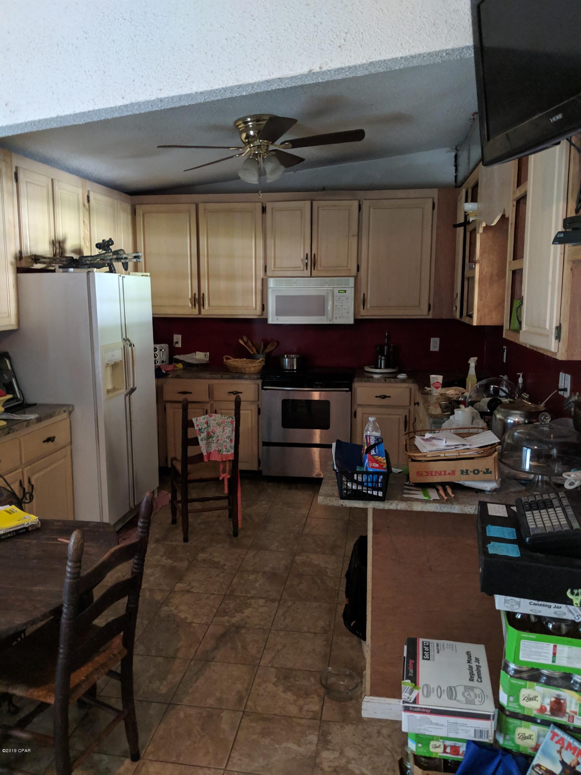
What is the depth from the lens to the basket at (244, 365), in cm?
531.2
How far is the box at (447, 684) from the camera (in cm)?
175.2
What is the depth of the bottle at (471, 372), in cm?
419.6
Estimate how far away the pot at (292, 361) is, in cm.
542.8
